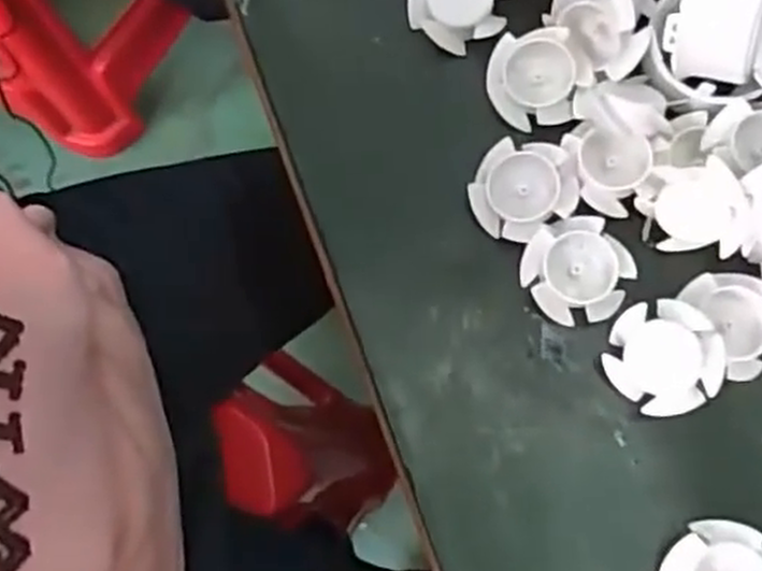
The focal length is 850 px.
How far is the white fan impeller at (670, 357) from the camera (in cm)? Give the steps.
Opposite edges: (601, 357), (726, 357)
True size ≈ 4.7 cm
Size in pixels = 726 − 601 = 125 px
Depth = focal length × true size ÷ size in pixels = 850 × 4.7 ÷ 125 = 32.0 cm
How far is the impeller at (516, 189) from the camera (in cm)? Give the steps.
Opposite edges: (467, 189), (579, 189)
True size ≈ 4.4 cm
Size in pixels = 579 − 467 = 112 px
Depth = focal length × true size ÷ size in pixels = 850 × 4.4 ÷ 112 = 33.4 cm
